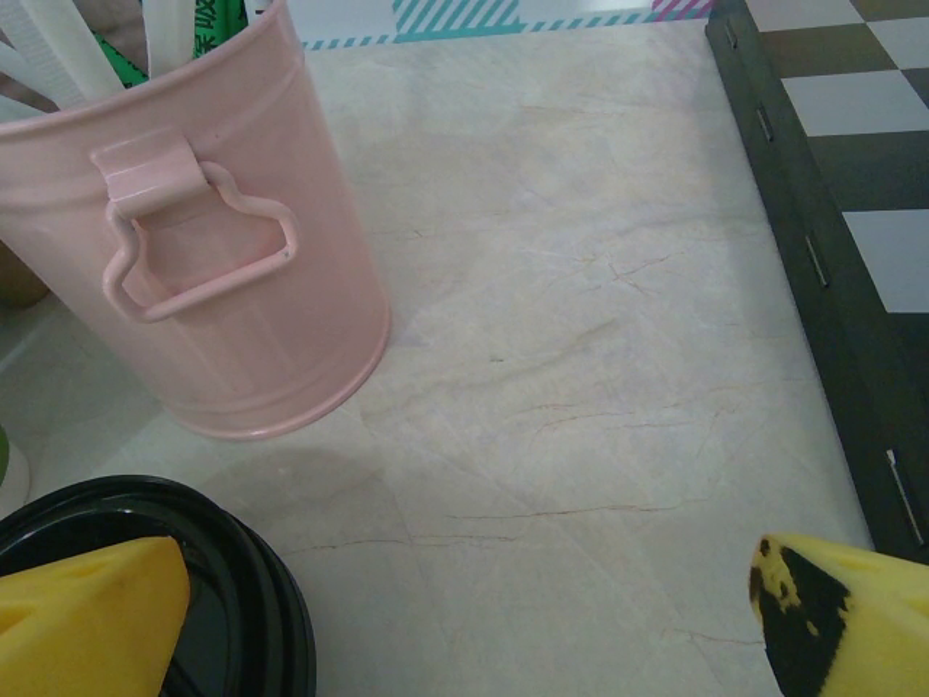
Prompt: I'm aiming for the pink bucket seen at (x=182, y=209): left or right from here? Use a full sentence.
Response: Horizontally, the pink bucket seen at (x=182, y=209) is offset from the gripper to the left.

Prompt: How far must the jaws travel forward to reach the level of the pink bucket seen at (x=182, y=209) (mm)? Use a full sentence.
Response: Ignoring sideways offset, the pink bucket seen at (x=182, y=209) is ahead of the fingertips along the gripper's axis by 58 millimeters.

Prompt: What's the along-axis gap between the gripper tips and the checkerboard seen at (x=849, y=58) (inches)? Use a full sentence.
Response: In the pointing direction, the distance still to close between the jaws and the checkerboard seen at (x=849, y=58) is 7.0 inches.

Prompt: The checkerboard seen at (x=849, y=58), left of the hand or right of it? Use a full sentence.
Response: Relative to my fingers, the checkerboard seen at (x=849, y=58) is on my right.

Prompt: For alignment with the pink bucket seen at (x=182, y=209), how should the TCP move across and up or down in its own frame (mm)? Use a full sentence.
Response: The alignment correction needed for the pink bucket seen at (x=182, y=209) in the gripper frame is 63 millimeters left and 45 millimeters up.

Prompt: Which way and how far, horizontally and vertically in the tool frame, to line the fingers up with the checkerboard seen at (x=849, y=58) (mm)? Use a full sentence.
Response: To center the checkerboard seen at (x=849, y=58) on the tool axis, the gripper moves 148 millimeters right and 77 millimeters up.

